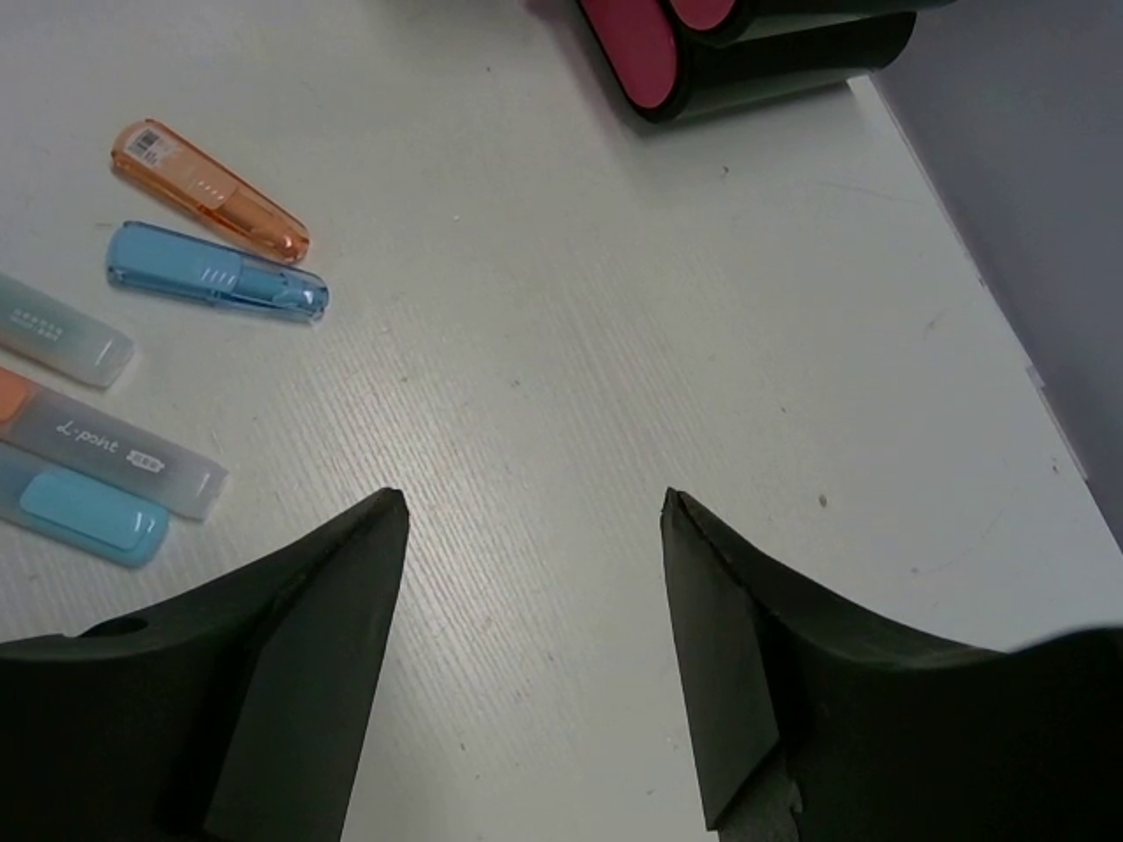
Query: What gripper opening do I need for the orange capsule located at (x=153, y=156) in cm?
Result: 2.4
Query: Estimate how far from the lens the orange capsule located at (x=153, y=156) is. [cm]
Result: 28.7
